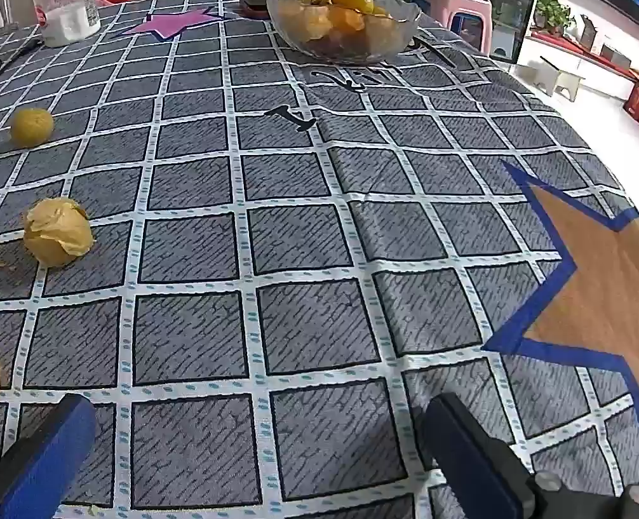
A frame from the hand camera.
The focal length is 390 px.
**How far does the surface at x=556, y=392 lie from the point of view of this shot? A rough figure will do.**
Estimated at 123 mm.

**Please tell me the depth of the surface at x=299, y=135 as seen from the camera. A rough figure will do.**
Somewhere near 201 mm.

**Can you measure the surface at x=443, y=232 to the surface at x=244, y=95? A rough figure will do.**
About 146 mm.

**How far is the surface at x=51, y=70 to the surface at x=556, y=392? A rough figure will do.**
Close to 419 mm.

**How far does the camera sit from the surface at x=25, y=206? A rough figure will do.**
I'd say 151 mm.

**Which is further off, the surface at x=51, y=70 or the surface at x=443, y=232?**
The surface at x=51, y=70 sits farther back.

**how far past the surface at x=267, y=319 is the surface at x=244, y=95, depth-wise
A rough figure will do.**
97 mm more distance.

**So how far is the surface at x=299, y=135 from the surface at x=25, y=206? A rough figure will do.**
Roughly 146 mm.

